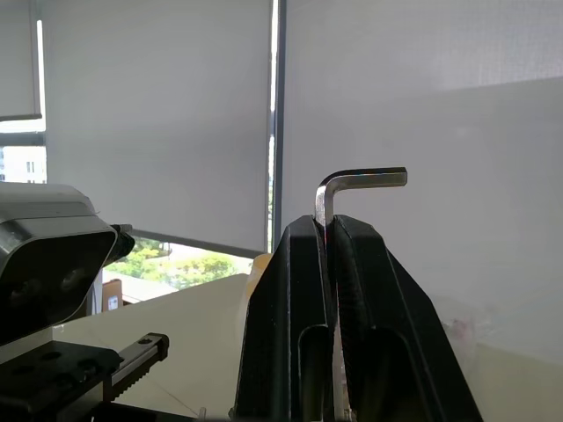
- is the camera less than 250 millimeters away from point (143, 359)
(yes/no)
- Yes
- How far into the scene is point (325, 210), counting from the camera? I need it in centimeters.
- 9.1 centimeters
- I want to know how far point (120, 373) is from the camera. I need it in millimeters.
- 134 millimeters
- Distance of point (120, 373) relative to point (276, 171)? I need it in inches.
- 30.7 inches
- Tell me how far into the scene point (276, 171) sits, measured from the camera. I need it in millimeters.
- 894 millimeters
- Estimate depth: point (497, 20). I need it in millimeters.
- 578 millimeters
